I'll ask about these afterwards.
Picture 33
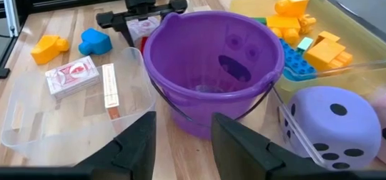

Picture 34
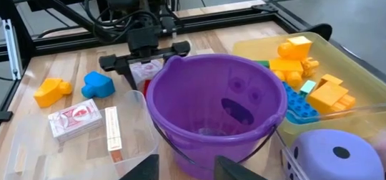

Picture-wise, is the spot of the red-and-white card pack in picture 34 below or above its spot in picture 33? below
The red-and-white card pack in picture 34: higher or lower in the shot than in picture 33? lower
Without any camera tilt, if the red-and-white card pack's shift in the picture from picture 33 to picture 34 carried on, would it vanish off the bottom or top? bottom
